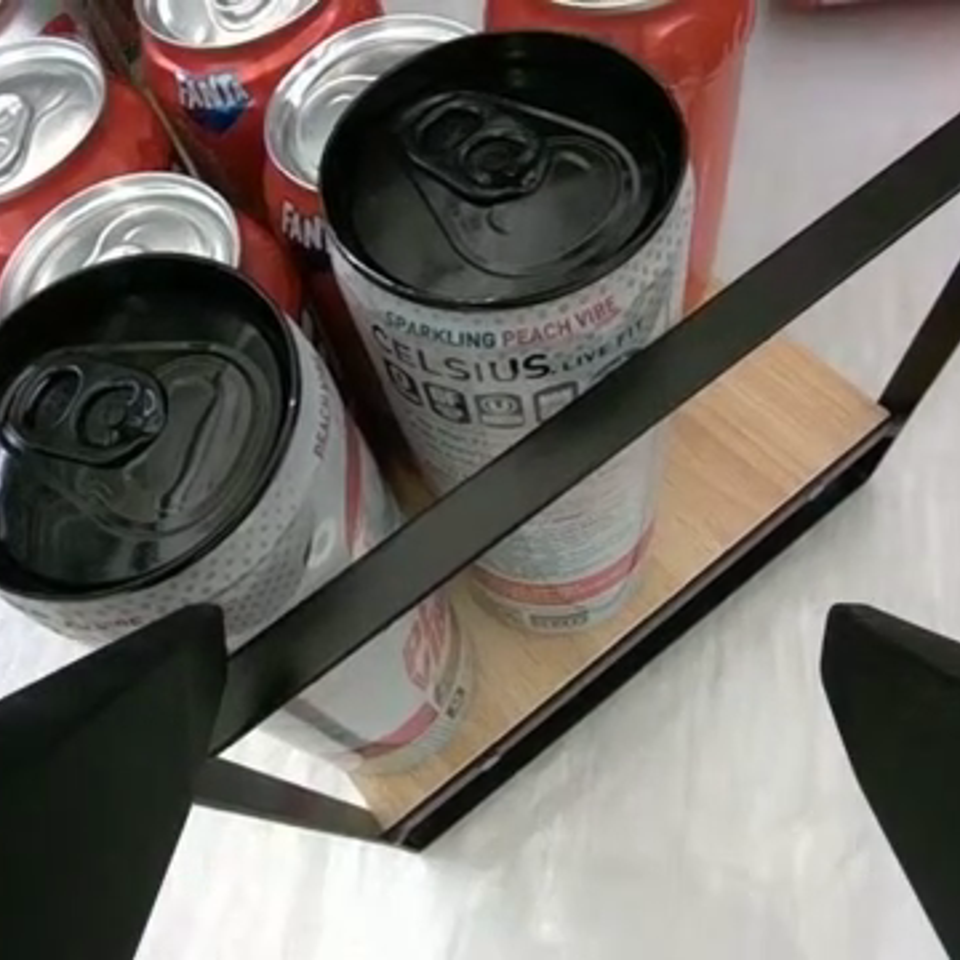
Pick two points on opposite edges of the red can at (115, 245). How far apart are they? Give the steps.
Actual size ≈ 5.6 cm
Edge pixels: (20, 245), (281, 245)
Apparent size = 281 − 20 = 261 px
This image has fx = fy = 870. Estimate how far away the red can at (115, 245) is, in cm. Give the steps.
Depth = focal length × actual size / apparent size = 870 × 5.6 / 261 = 18.7 cm
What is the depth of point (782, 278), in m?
0.13
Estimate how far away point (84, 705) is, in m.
0.08
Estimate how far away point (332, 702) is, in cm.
17.0
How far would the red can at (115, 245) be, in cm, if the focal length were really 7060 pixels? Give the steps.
Depth = focal length × actual size / apparent size = 7060 × 5.6 / 261 = 151.5 cm
